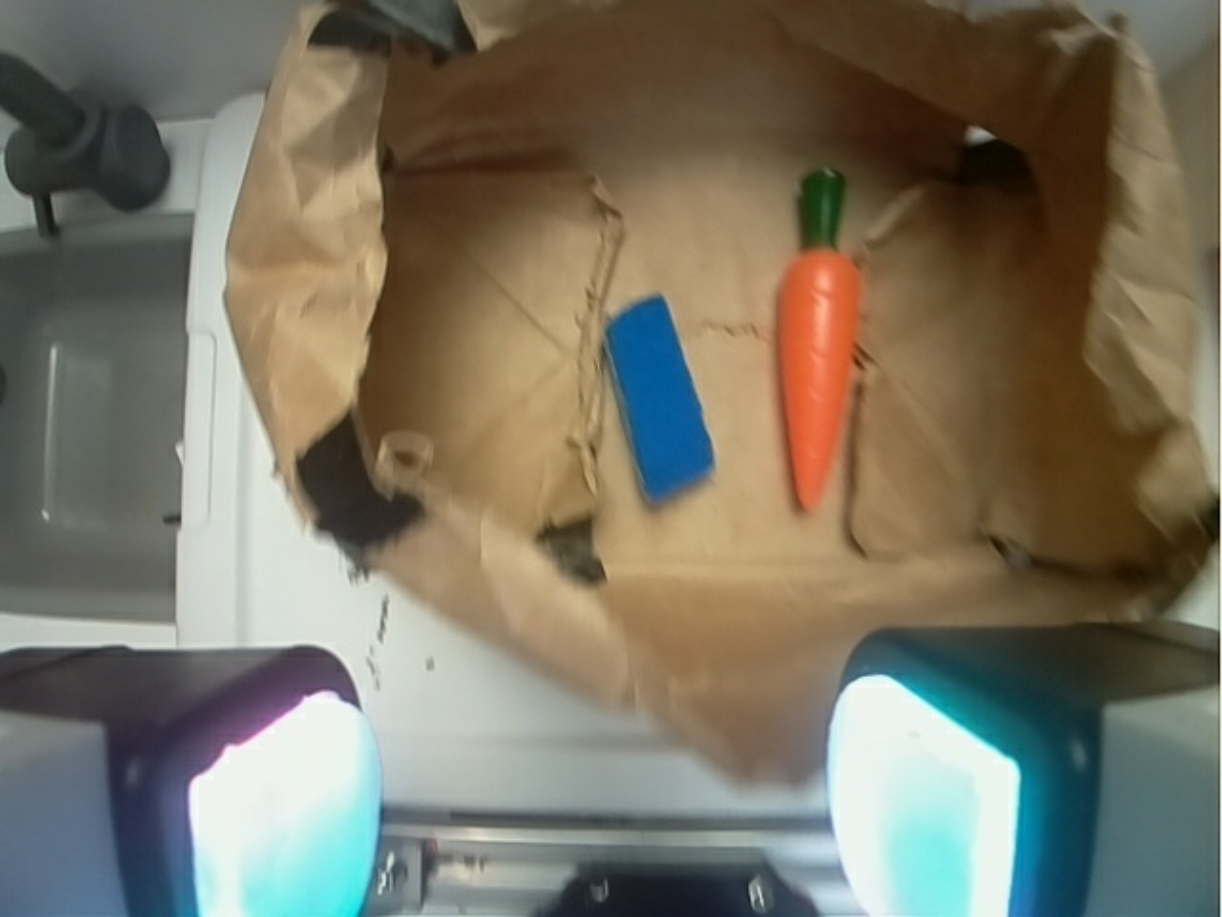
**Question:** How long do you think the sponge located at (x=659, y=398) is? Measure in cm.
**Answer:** 7.1 cm

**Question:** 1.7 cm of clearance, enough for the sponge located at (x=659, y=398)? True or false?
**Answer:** false

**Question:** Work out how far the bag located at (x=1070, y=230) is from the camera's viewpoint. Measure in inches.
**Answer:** 7.4 in

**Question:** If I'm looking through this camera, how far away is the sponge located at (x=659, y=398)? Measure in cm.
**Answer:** 23.0 cm

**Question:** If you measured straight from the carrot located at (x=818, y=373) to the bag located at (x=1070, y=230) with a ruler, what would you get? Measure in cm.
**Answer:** 9.1 cm

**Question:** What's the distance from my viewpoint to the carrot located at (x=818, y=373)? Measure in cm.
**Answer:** 23.3 cm

